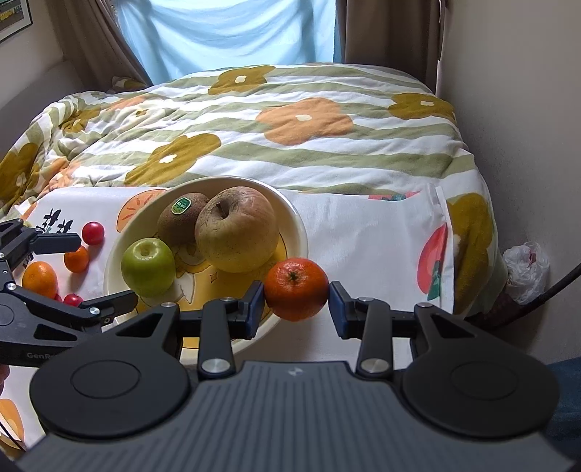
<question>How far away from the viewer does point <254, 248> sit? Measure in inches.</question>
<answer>8.0 inches</answer>
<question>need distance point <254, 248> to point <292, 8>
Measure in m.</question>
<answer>1.441 meters</answer>
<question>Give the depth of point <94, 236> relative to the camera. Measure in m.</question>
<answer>0.277 meters</answer>
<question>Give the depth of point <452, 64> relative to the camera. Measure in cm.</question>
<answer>86.5 centimeters</answer>
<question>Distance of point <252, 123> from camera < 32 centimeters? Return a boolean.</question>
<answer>false</answer>
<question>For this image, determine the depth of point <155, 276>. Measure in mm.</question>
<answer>199 millimeters</answer>
